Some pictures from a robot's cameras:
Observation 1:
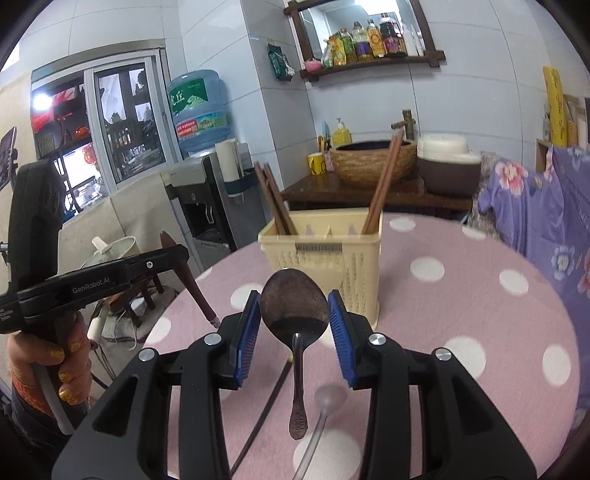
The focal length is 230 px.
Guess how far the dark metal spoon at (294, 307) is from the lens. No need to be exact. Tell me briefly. Somewhere near 4 inches.
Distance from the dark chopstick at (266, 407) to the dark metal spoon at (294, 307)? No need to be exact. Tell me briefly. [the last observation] It's about 8 inches.
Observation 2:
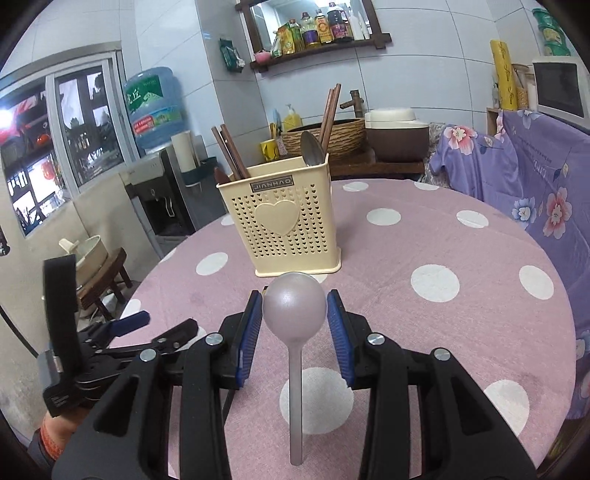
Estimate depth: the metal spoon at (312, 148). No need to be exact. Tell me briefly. Estimated at 11 inches.
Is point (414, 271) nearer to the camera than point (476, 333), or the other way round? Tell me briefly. Point (476, 333), I think.
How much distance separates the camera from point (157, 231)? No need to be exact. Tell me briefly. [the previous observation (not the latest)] About 39 inches from the camera.
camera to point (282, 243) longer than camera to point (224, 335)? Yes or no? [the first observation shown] yes
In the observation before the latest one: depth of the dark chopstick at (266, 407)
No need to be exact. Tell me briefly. Roughly 9 inches.
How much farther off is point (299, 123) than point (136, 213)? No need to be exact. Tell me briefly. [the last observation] About 7 inches.
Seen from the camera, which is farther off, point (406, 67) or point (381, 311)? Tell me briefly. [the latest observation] That's point (406, 67).
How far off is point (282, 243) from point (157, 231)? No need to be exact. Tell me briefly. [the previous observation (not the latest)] My estimate is 39 inches.
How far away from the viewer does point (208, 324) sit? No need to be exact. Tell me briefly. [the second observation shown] About 11 inches.
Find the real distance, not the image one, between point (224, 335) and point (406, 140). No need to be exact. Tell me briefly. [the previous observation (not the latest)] About 41 inches.
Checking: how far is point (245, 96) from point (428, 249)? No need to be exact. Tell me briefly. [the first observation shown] It's about 38 inches.
